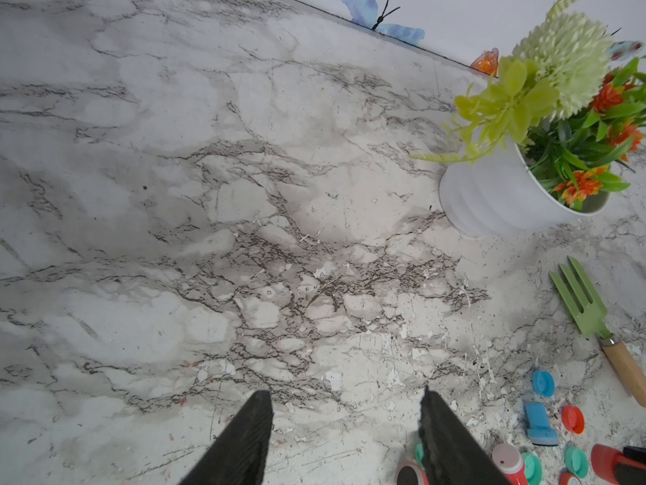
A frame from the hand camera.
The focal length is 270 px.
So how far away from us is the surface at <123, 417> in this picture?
19.4 centimeters
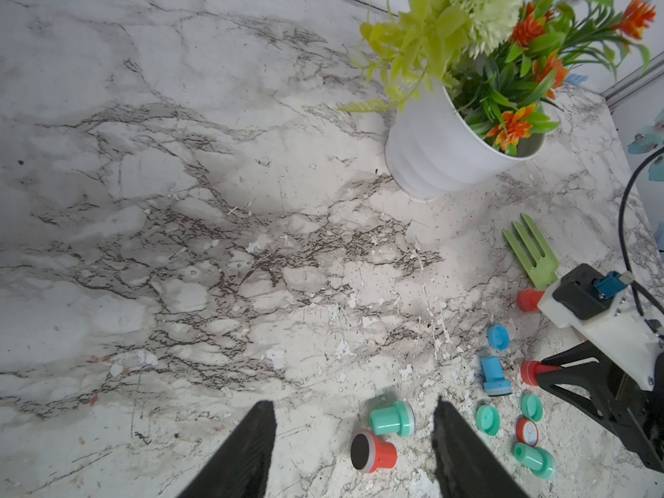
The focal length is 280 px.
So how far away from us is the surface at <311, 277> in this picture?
25.8 centimeters
